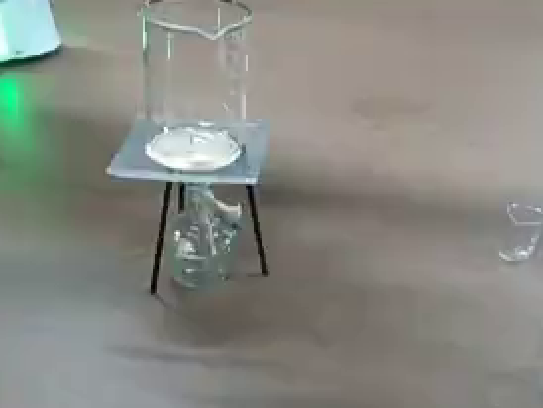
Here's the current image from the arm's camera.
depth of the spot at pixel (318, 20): 145 cm
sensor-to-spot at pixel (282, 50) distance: 131 cm
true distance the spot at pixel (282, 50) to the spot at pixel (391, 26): 25 cm
